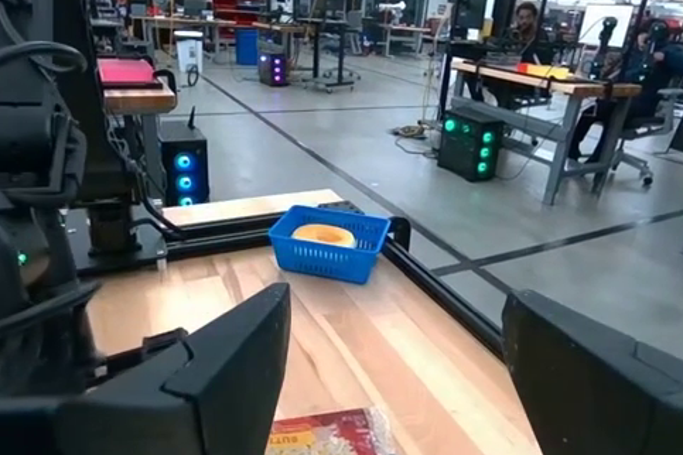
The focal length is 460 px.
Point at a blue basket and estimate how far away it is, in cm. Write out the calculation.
Pixel: (323, 260)
Opposite edges: (269, 233), (377, 252)
Size in pixels = sqrt((377 - 269)^2 + (252 - 233)^2) = 110 px
True size: about 15.5 cm
Depth = focal length * true size / size in pixels = 460 * 15.5 / 110 = 64.8 cm
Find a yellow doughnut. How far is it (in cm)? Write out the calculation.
Pixel: (341, 239)
Opposite edges: (295, 229), (355, 239)
Size in pixels = sqrt((355 - 295)^2 + (239 - 229)^2) = 61 px
True size: about 9.1 cm
Depth = focal length * true size / size in pixels = 460 * 9.1 / 61 = 68.6 cm
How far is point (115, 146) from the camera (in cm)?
54.3
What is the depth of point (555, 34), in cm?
347.4
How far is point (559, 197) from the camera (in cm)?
345.4
